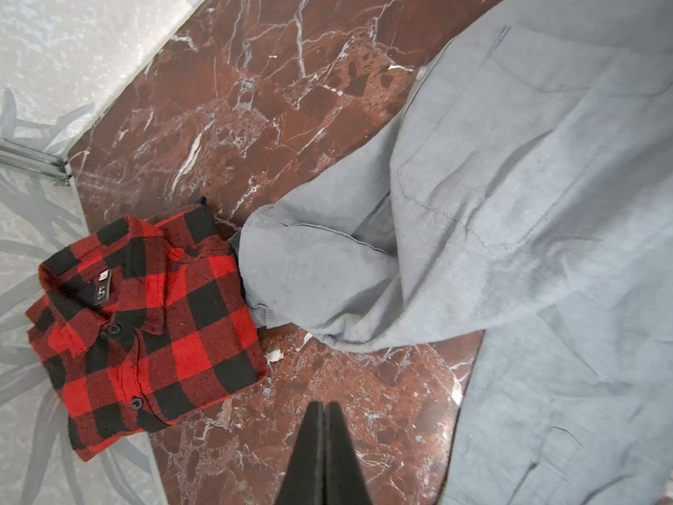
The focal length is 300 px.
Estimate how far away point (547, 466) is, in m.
0.249
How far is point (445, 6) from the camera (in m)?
0.312
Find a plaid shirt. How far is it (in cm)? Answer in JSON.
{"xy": [143, 334], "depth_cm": 33.5}
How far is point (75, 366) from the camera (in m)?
0.350
